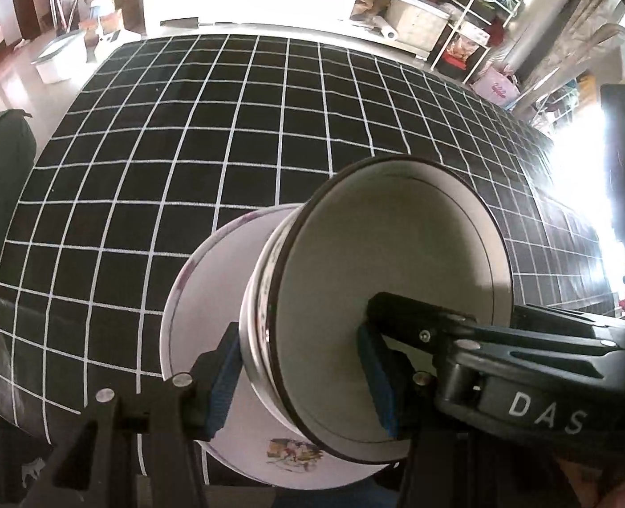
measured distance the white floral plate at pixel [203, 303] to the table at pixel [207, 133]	18.7 cm
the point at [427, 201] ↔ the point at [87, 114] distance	38.1 cm
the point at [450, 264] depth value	12.1 cm
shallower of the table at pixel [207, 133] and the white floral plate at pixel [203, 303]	the white floral plate
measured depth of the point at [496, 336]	6.9 cm
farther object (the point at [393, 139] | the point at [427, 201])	the point at [393, 139]
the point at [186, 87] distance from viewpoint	26.3 cm
